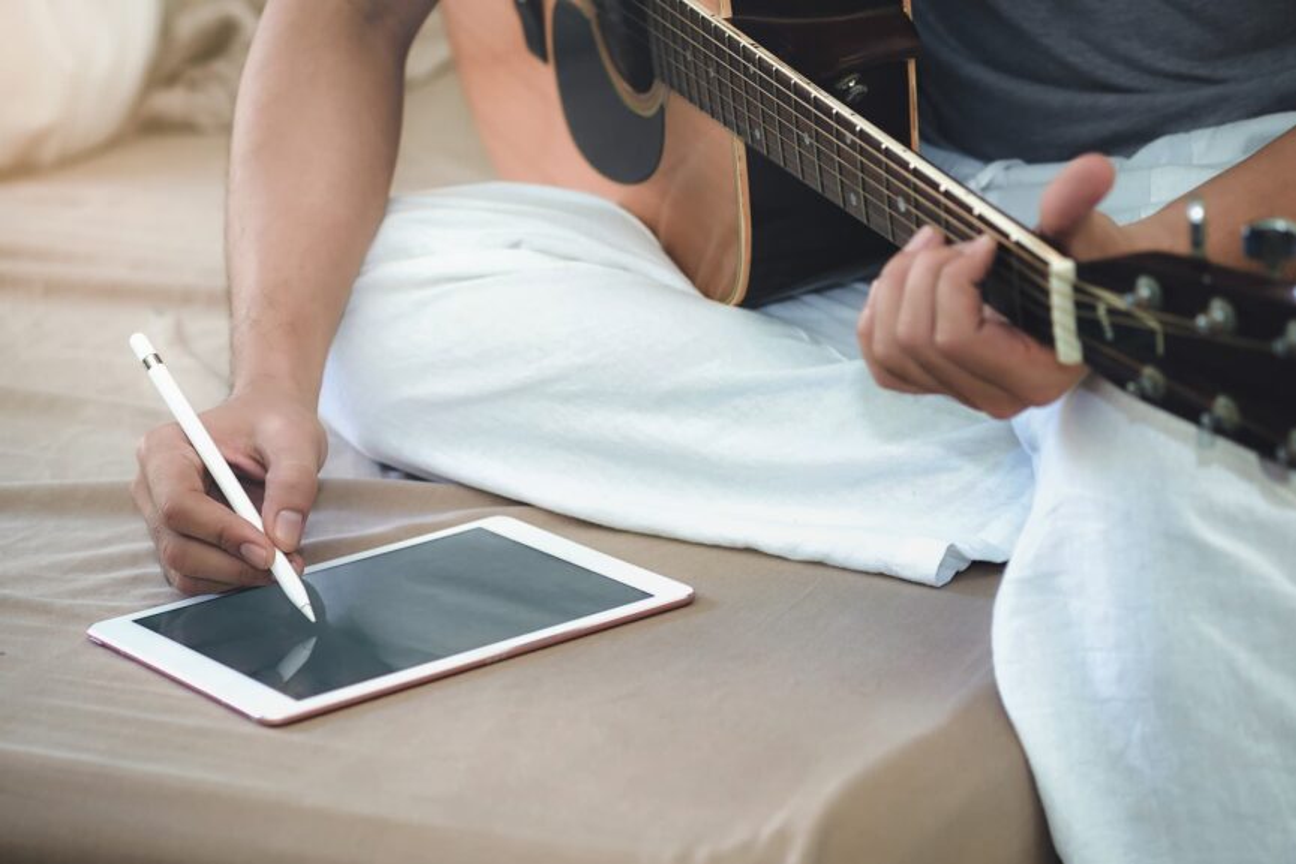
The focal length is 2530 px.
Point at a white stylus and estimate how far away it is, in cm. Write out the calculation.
Location: (217, 464)
Opposite edges: (134, 336), (313, 620)
Size in pixels = √((313 - 134)² + (620 - 336)²) = 336 px
Real size ≈ 16.6 cm
Distance = focal length · real size / size in pixels = 2530 · 16.6 / 336 = 125.0 cm
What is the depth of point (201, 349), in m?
1.644
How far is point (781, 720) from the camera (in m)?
1.107
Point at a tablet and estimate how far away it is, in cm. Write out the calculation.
Location: (390, 620)
Opposite edges: (98, 643), (691, 589)
Size in pixels = √((691 - 98)² + (643 - 589)²) = 595 px
Real size ≈ 28.3 cm
Distance = focal length · real size / size in pixels = 2530 · 28.3 / 595 = 120.3 cm
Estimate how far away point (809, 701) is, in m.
1.123
